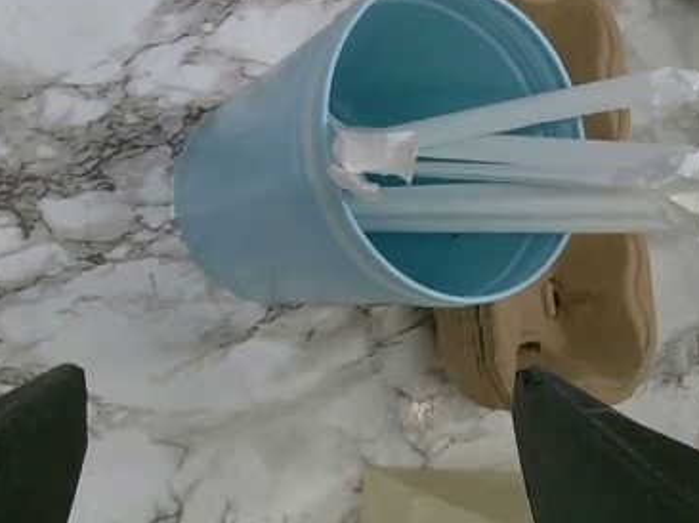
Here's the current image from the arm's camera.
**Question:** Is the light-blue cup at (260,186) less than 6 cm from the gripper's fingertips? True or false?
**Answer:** False.

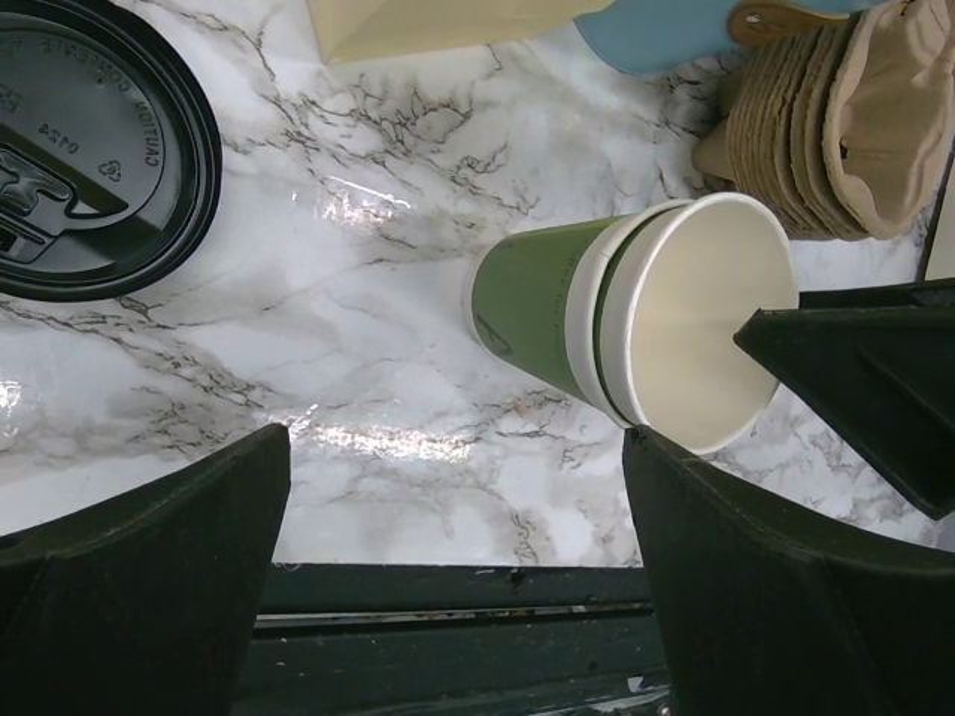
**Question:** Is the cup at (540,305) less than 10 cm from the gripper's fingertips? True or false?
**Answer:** True.

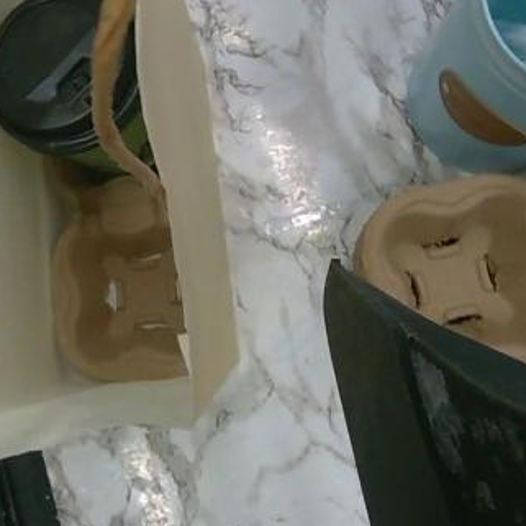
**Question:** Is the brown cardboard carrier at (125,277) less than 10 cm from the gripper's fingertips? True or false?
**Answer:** False.

